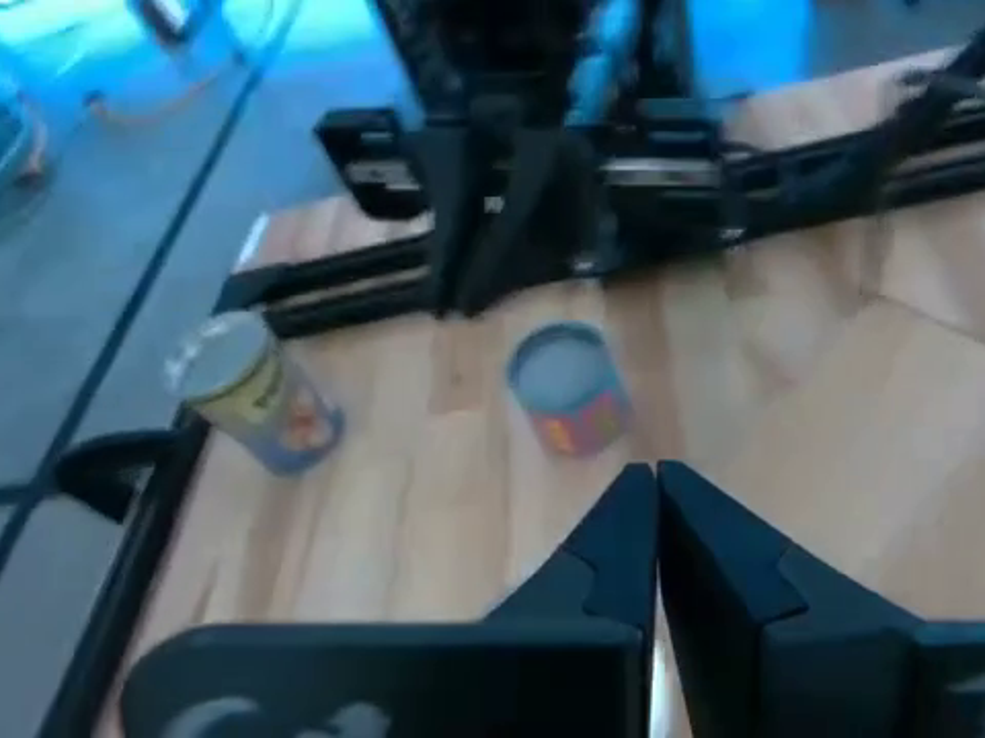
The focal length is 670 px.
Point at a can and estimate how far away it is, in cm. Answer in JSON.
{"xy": [239, 380], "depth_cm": 38.3}
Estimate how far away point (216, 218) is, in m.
2.291
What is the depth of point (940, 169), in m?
0.448
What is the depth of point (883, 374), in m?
0.337
